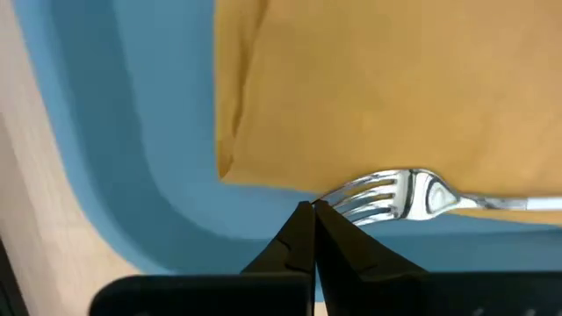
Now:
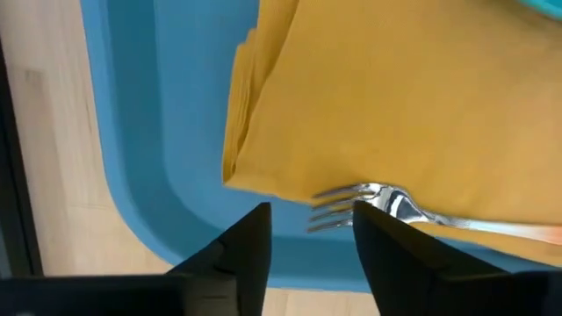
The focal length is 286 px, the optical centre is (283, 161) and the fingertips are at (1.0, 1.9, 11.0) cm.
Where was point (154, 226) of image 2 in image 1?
[140, 241]
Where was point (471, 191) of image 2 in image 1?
[536, 162]
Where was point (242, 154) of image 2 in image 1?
[239, 142]
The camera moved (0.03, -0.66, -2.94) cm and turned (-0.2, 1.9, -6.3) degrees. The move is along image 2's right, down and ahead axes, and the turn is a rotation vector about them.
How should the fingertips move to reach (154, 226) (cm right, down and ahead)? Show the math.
Same point in image 1: (140, 241)
Lens distortion: small
Corrected for the turn = (140, 241) rotated by (0.2, -1.9, 6.3) degrees = (120, 224)
Disparity in x = 120 - 154 = -34 px
Pixels from centre = 120 - 283 = -163 px
Depth = (focal length × move right - pixels from centre × move ahead) / disparity = (286 × 0.03 - (-163) × (-2.94)) / (-34) = (8.58 - 479.22) / (-34) = -470.64 / (-34) = 13.8 cm
Right of the camera = (x - centre x) × depth / focal length = (154 - 283) × 13.8 / 286 = -6.2 cm
Down from the camera = (y - centre y) × depth / focal length = (226 - 161) × 13.8 / 286 = 3.1 cm
Offset = (right, down, depth) - fingertips = (-6.2, 3.1, 13.8) - (1.0, 1.9, 11.0) = (-7.2, 1.2, 2.8) cm
If I closed now, would that point be between the fingertips? no
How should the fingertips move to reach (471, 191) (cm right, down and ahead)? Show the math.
Same point in image 1: (536, 162)
Lens distortion: small
Corrected for the turn = (536, 162) rotated by (0.2, -1.9, 6.3) degrees = (518, 187)
Disparity in x = 518 - 471 = 47 px
Pixels from centre = 518 - 283 = 235 px
Depth = (focal length × move right - pixels from centre × move ahead) / disparity = (286 × 0.03 - 235 × (-2.94)) / 47 = (8.58 - (-690.9)) / 47 = 699.48 / 47 = 14.9 cm
Right of the camera ≈ 10.0 cm
Down from the camera ≈ 1.6 cm
Offset = (right, down, depth) - fingertips = (10.0, 1.6, 14.9) - (1.0, 1.9, 11.0) = (9.0, -0.3, 3.9) cm
If I closed now, would that point be between the fingertips? no
